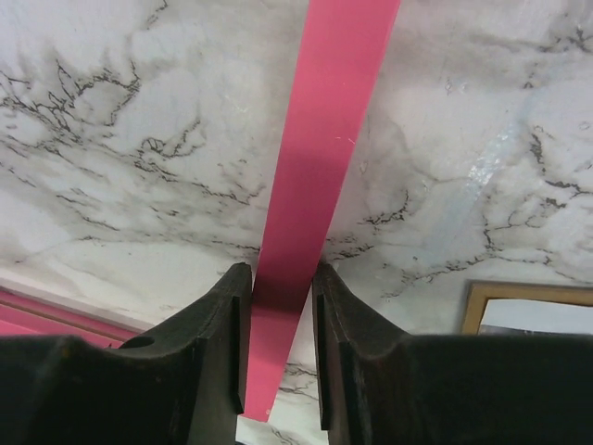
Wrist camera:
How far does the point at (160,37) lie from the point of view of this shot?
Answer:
About 0.113 meters.
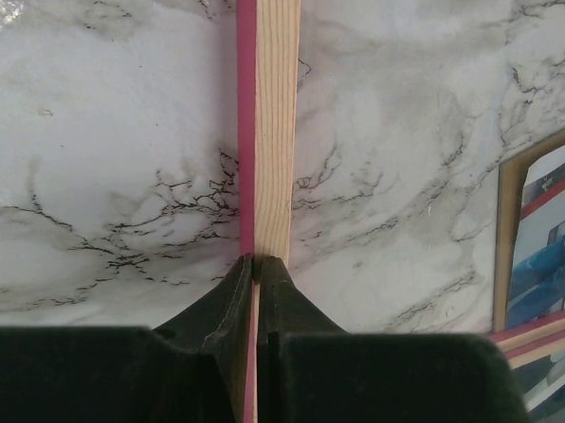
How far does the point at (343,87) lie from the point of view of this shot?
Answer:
About 0.155 meters.
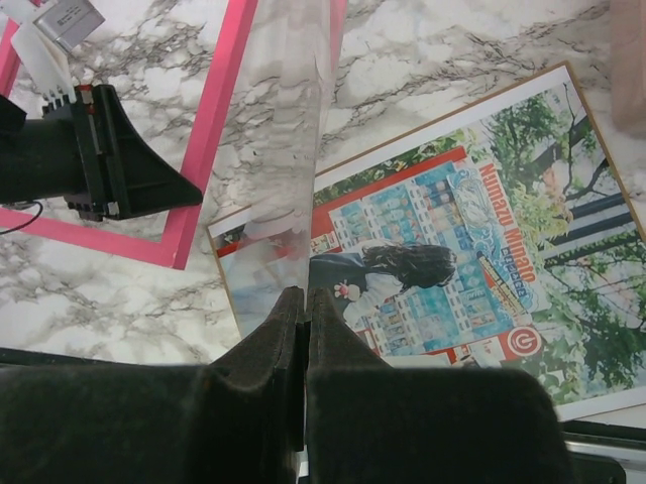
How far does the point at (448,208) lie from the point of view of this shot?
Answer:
About 0.379 meters.
